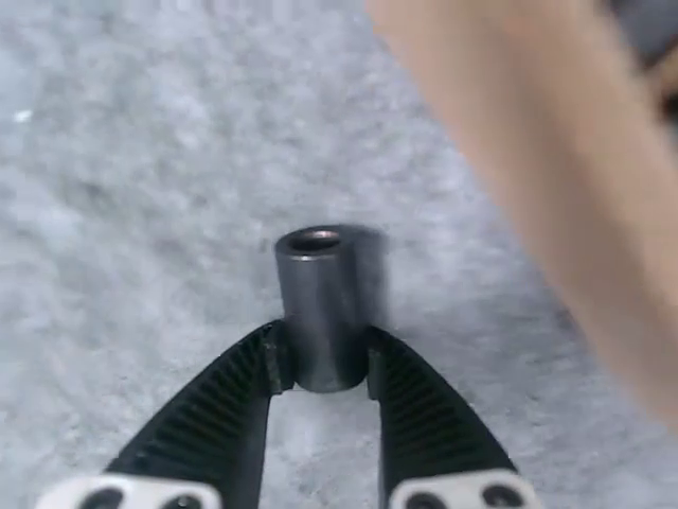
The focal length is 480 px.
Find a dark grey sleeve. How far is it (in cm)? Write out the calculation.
Position in the image: (318, 301)
Edge pixels: (315, 227), (332, 392)
Apparent span = sqrt((332 - 315)^2 + (392 - 227)^2) = 166 px
True span: about 3.9 cm
Distance from the camera = focal length * true span / apparent span = 480 * 3.9 / 166 = 11.3 cm
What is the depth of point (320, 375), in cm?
11.2
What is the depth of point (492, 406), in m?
0.134
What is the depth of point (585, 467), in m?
0.146
